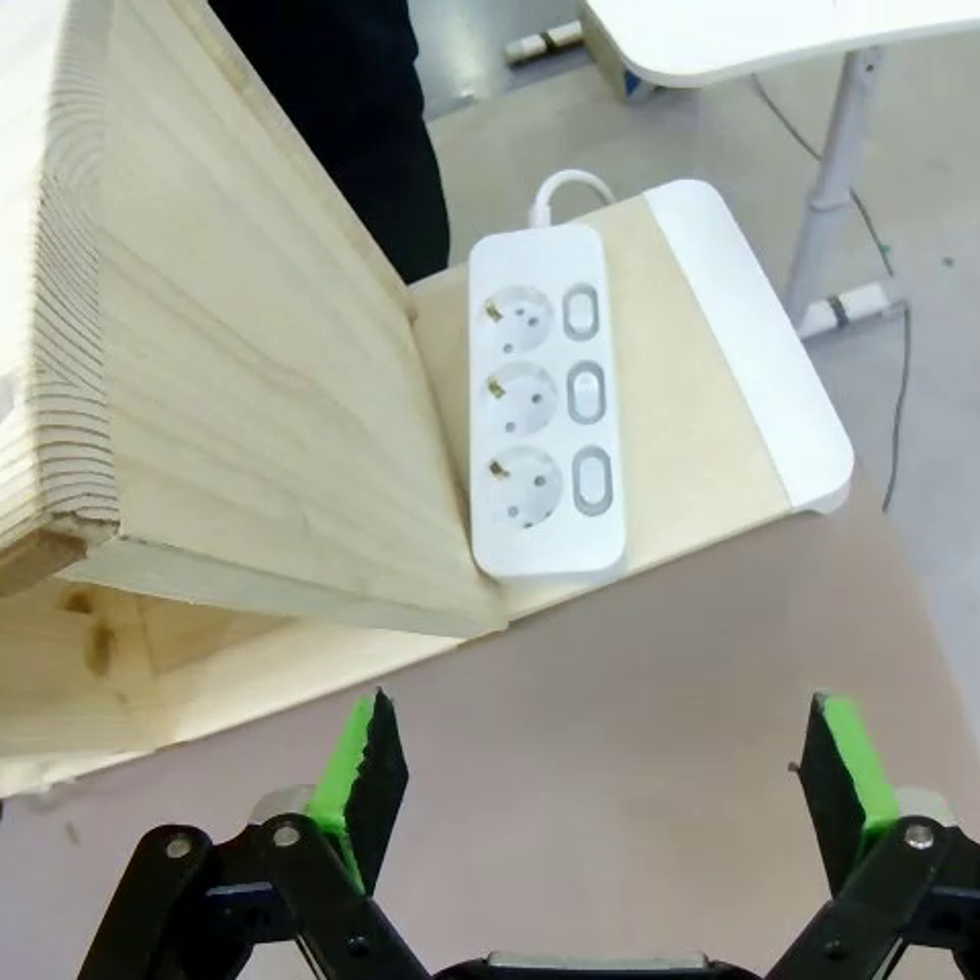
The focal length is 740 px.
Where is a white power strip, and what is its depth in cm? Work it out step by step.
Position in the image: (548, 399)
Opposite edges: (468, 407), (617, 400)
Span in the image = sqrt((617 - 468)^2 + (407 - 400)^2) = 149 px
Physical span: about 7.2 cm
Depth = focal length * physical span / span in the image = 740 * 7.2 / 149 = 35.8 cm
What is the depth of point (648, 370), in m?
0.38
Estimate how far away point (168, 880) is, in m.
0.08
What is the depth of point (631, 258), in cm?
39.4
